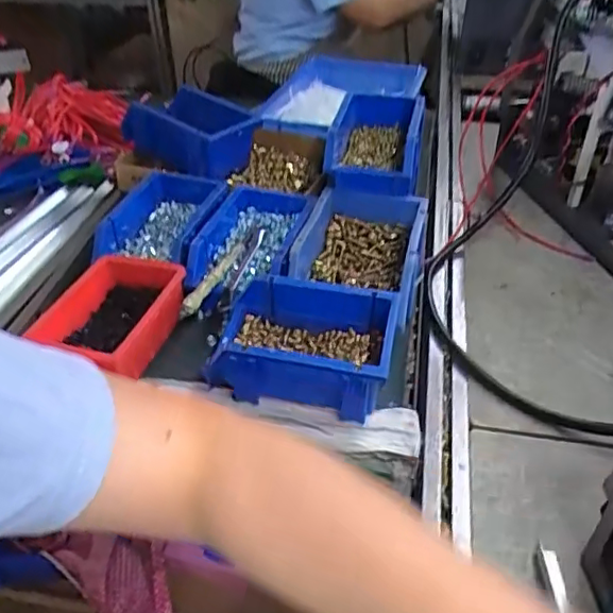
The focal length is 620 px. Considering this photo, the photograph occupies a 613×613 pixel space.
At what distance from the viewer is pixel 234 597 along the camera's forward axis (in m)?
0.79

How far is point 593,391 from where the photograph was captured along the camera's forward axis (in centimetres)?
59.1

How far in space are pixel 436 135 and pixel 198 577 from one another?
2.720ft

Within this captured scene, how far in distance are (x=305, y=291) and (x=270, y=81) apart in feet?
3.46

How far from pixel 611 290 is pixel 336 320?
0.37m

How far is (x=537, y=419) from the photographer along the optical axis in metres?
0.58

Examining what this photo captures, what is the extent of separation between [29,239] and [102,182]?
4.79 inches

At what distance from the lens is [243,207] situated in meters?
0.72

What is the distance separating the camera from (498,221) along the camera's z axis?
0.84m

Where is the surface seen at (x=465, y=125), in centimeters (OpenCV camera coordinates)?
(28.8, -32.7, 111.9)

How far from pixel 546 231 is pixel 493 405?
0.33 meters

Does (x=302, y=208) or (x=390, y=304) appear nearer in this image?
(x=390, y=304)

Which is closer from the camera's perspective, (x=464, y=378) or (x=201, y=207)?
(x=464, y=378)

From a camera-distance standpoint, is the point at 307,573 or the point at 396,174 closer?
the point at 307,573

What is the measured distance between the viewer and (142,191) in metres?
0.75

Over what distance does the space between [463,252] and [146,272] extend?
0.40 meters

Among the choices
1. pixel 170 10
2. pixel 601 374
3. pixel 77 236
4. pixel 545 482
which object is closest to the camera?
pixel 545 482

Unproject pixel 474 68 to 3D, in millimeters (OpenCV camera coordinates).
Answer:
(333, -472, 1227)

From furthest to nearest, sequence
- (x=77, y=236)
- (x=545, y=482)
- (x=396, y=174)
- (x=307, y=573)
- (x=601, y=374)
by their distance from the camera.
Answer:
(x=77, y=236), (x=396, y=174), (x=601, y=374), (x=545, y=482), (x=307, y=573)

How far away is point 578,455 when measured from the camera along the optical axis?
0.54 m

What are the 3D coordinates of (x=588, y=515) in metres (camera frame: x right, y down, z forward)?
(0.226, 0.168, 0.495)

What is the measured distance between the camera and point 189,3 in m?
1.80

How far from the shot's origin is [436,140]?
1133 millimetres
